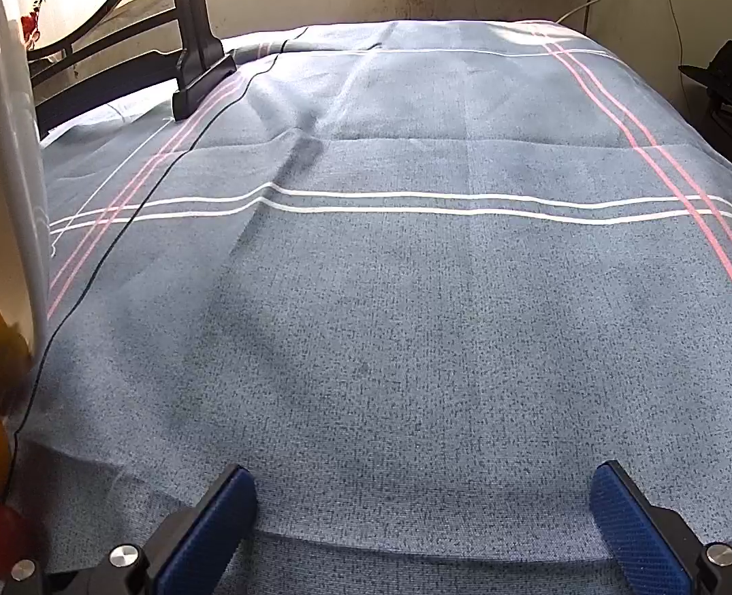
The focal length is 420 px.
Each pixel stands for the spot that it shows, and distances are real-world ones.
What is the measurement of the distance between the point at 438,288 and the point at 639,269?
0.085 meters

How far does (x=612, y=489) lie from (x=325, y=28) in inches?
24.84

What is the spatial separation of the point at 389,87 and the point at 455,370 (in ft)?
0.887

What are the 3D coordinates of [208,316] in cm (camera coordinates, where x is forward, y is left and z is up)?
(15.9, 6.3, -0.6)

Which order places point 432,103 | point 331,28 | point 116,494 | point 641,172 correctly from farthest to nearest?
point 331,28 → point 432,103 → point 641,172 → point 116,494

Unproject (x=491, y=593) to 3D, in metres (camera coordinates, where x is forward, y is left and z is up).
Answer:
(0.081, -0.029, -0.072)

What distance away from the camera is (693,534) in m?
0.056

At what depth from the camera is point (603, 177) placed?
19.4 centimetres

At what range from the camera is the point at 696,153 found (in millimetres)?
196

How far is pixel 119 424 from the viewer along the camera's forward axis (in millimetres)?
123

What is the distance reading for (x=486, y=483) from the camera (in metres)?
0.102

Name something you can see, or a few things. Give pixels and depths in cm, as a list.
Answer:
- blue bench cloth (457, 329): 14.0 cm

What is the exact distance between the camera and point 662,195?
17.4 cm

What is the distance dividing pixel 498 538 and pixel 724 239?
171 mm

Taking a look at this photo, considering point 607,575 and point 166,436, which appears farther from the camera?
point 166,436

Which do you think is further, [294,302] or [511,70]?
[511,70]

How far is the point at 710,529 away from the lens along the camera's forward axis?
0.242 feet

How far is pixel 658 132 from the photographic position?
220mm
